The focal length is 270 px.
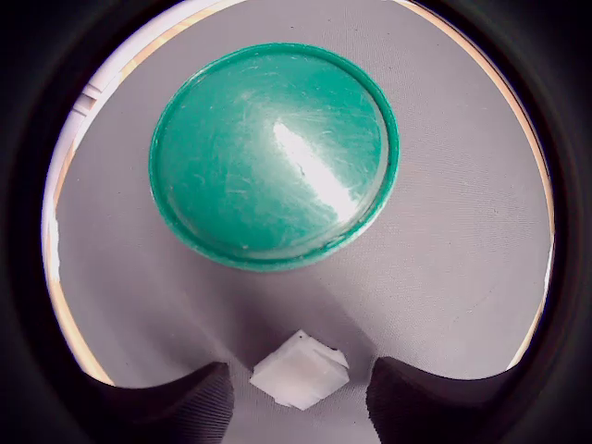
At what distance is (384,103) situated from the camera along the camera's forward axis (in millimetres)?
77

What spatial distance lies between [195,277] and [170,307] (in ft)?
0.058

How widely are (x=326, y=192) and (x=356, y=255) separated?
21 mm

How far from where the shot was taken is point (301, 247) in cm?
7.7

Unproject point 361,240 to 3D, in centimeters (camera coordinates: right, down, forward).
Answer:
(1.9, 0.3, 8.0)

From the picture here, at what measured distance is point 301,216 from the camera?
0.254 ft

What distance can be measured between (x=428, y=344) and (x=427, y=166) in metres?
0.069

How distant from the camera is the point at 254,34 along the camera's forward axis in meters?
0.081

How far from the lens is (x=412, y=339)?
0.263ft

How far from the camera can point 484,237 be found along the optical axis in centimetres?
8.1

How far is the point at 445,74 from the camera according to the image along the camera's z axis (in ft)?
0.266

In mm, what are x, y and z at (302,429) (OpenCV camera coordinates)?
(2, 94, 80)

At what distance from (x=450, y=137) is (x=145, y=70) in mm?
158

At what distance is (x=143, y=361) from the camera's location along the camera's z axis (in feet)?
0.261

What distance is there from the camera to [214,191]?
77 millimetres

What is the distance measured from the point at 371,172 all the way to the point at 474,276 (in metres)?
0.063

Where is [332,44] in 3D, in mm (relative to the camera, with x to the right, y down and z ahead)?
(15, -81, 81)

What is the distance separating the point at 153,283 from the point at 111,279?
2.9 cm
